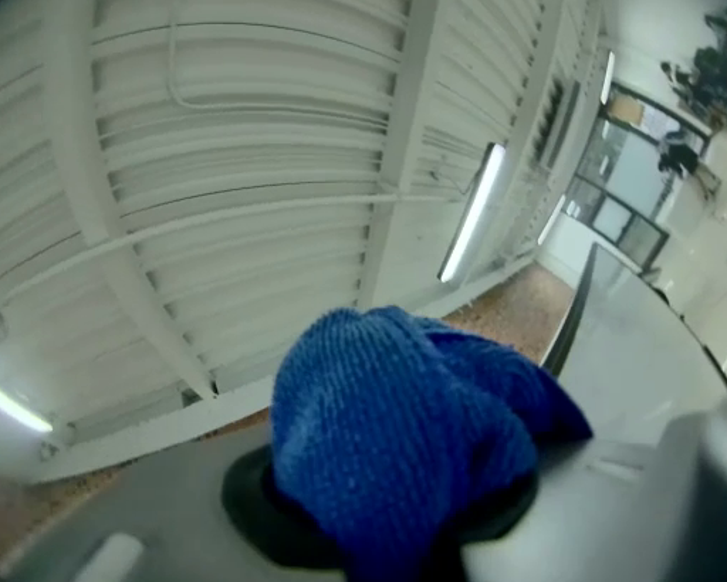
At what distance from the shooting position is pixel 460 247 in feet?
5.87

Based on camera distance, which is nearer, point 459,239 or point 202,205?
point 202,205

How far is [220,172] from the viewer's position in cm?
87.6

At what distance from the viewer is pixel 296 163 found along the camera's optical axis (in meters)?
1.09

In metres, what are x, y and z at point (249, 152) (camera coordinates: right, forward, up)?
(-0.560, 0.906, 0.691)

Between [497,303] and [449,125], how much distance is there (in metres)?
2.54

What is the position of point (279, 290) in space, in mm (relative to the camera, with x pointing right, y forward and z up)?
(-607, 1492, 10)

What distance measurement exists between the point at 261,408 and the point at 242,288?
85.1cm

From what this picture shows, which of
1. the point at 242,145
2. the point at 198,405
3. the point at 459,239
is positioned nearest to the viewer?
the point at 242,145

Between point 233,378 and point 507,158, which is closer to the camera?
point 233,378

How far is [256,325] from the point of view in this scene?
4.955ft

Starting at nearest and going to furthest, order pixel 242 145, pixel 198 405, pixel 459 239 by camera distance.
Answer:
pixel 242 145 < pixel 198 405 < pixel 459 239

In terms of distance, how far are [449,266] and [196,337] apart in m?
2.08

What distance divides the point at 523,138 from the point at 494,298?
225.7 centimetres

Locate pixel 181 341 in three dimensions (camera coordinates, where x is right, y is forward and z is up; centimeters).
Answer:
(-109.8, 104.7, -28.3)

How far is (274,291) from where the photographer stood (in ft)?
4.84

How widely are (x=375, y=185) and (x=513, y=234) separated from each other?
11.430ft

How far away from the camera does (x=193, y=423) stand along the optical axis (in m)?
1.10

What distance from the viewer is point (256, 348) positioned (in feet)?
5.27

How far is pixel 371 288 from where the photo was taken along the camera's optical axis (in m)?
1.89

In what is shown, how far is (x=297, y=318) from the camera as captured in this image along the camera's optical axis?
1726 mm

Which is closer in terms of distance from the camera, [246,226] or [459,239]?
[246,226]

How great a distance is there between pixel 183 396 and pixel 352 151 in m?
2.12
